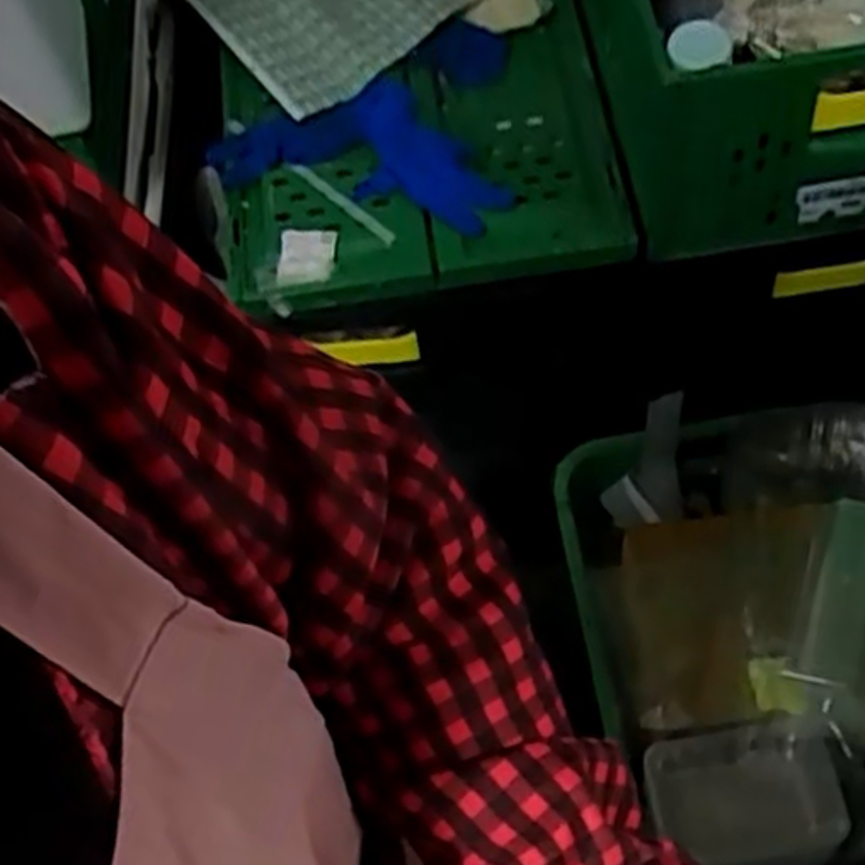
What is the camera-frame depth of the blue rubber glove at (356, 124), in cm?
99.6
